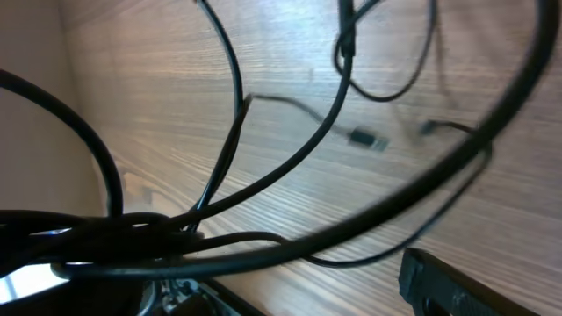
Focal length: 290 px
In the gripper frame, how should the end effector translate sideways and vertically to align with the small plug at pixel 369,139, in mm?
right by 82 millimeters and down by 22 millimeters
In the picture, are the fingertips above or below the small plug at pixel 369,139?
below
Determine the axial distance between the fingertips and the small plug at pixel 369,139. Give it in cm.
17.3 centimeters
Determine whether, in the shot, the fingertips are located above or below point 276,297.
above
